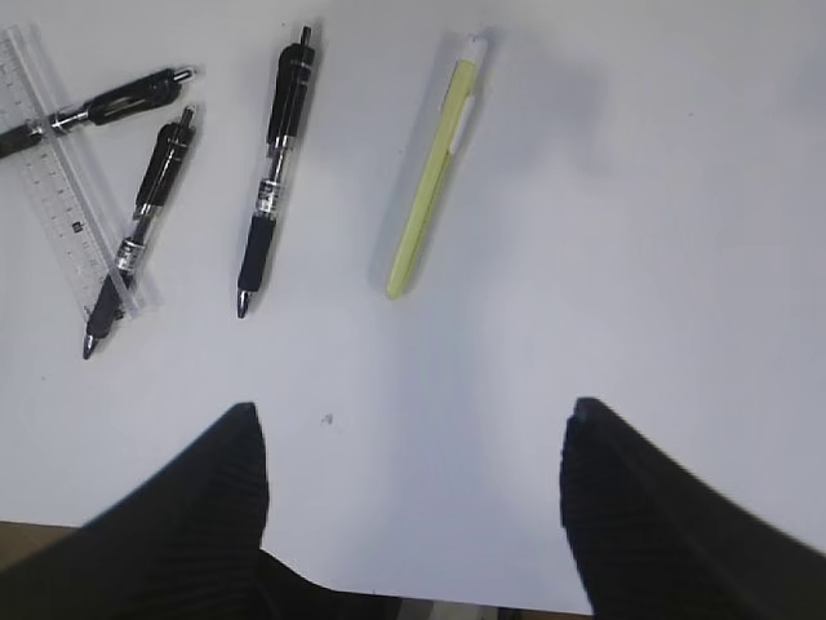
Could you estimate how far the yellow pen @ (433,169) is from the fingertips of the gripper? around 193 mm
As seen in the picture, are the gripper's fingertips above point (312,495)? yes
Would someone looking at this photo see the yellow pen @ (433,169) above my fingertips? yes
